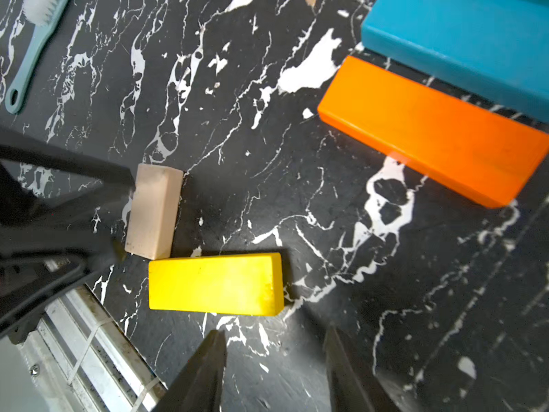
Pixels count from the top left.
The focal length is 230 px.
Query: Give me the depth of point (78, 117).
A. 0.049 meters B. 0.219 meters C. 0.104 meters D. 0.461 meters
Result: B
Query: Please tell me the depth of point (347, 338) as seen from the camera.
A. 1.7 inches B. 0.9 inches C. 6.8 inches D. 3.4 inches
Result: D
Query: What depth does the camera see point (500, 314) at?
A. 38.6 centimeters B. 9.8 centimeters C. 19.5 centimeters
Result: B
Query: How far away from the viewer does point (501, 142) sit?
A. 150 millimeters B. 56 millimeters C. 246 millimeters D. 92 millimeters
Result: D
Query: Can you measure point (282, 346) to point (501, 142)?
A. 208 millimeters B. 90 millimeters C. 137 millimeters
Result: C
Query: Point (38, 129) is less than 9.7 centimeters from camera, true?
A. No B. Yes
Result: A
